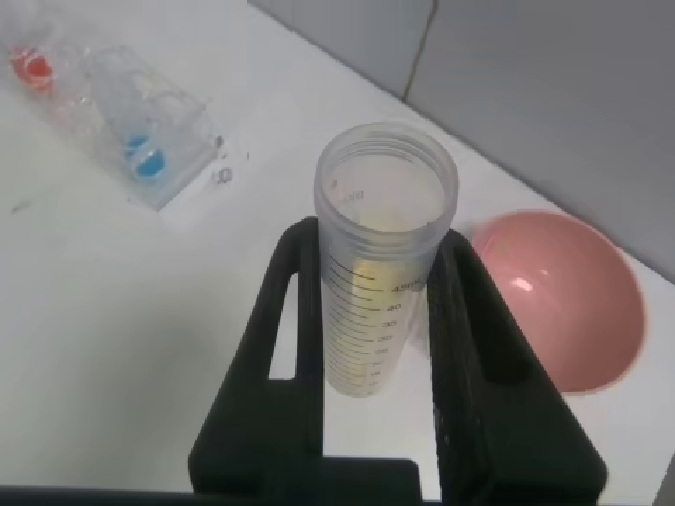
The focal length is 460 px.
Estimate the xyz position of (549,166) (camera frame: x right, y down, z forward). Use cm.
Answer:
(20.4, -8.3, 44.1)

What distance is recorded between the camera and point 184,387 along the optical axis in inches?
14.48

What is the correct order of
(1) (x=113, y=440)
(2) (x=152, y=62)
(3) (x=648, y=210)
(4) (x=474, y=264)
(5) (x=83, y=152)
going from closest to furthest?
(4) (x=474, y=264) < (1) (x=113, y=440) < (3) (x=648, y=210) < (5) (x=83, y=152) < (2) (x=152, y=62)

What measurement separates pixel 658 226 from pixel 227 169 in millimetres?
407

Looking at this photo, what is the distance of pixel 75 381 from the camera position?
0.361m

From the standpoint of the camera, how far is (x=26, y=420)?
0.347 m

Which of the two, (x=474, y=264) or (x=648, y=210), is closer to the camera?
(x=474, y=264)

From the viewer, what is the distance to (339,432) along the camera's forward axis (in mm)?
366

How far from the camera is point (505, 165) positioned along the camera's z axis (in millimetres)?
474

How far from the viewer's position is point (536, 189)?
0.472 m

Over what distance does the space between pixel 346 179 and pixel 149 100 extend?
344mm

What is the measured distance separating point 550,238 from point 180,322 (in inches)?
12.81

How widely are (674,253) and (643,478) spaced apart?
0.668ft

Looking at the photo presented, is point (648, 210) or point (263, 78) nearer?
point (648, 210)

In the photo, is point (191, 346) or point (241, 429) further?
point (191, 346)

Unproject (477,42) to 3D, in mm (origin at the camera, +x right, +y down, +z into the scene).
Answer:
(120, -179, 391)

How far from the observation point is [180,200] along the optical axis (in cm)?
43.2

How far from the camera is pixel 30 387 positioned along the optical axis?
0.356 metres

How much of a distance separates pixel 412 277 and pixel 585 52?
1.053ft

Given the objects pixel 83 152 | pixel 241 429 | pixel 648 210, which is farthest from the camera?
pixel 83 152

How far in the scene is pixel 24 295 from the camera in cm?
38.3

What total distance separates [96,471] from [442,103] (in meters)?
0.449

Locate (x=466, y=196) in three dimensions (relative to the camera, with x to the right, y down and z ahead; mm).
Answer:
(130, -58, 463)
